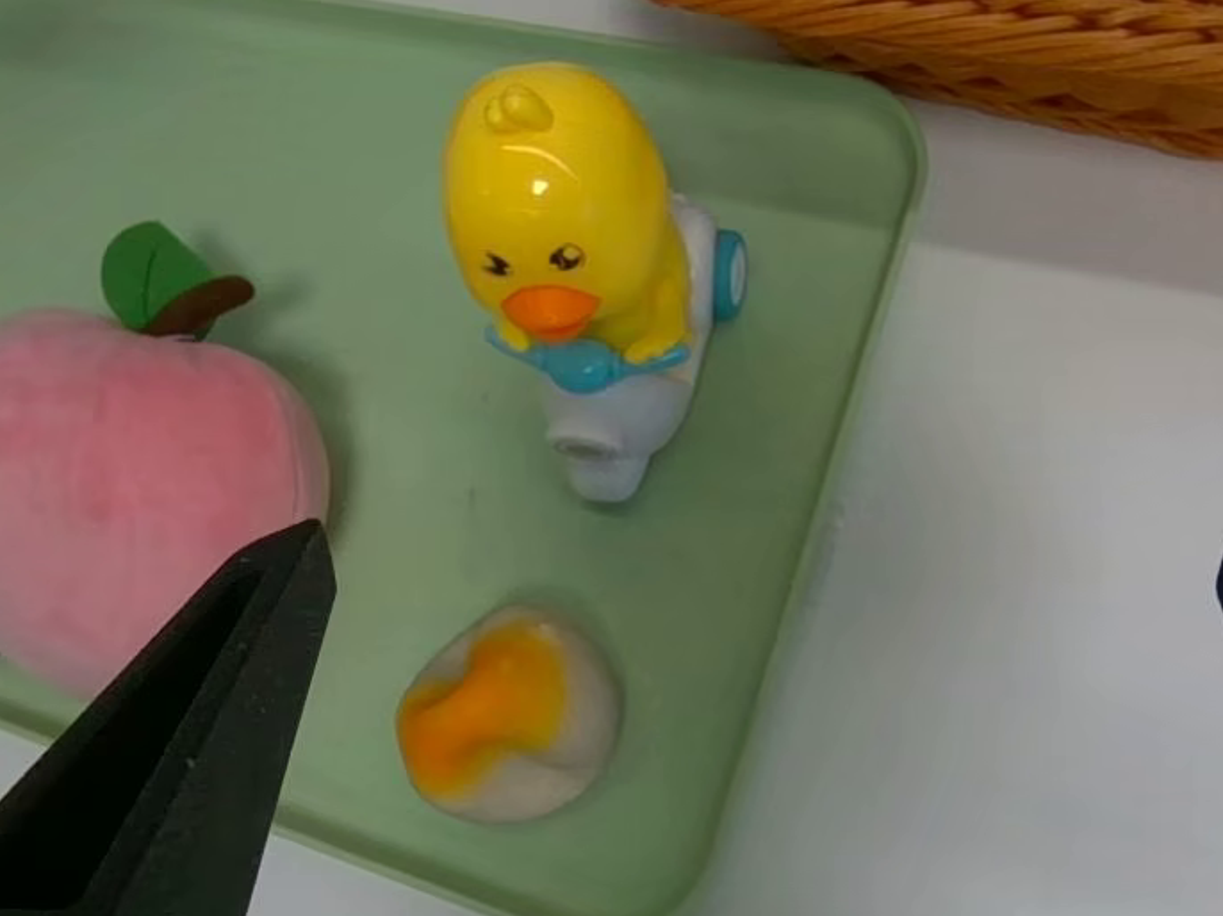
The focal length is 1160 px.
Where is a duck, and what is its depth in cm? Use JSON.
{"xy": [557, 186], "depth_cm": 24.7}
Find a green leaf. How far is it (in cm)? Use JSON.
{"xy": [152, 266], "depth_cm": 35.0}
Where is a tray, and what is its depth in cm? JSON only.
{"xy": [120, 97], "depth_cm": 42.8}
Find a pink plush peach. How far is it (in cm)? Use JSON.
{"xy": [113, 449], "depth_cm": 29.5}
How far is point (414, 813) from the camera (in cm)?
34.6
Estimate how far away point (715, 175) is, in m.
0.369
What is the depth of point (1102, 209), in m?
0.343
